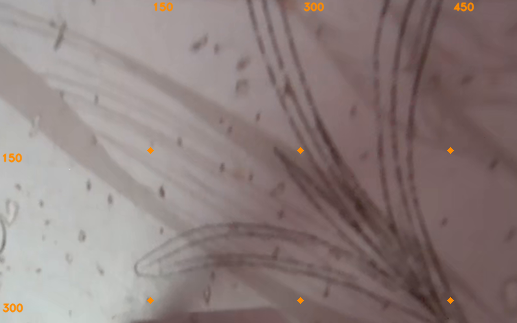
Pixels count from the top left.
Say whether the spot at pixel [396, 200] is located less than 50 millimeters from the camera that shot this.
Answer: no
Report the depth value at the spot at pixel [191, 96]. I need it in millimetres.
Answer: 83 millimeters from the camera.
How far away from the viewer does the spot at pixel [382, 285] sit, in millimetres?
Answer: About 84 millimeters.
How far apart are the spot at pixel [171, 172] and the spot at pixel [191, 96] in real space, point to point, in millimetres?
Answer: Somewhere around 15 millimeters.
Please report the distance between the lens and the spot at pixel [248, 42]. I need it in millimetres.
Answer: Estimated at 79 millimeters.
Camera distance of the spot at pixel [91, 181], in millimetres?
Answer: 91 millimeters.
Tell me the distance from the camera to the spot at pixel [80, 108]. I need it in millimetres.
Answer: That's 88 millimeters.
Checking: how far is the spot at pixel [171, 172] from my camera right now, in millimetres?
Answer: The depth is 87 millimeters.
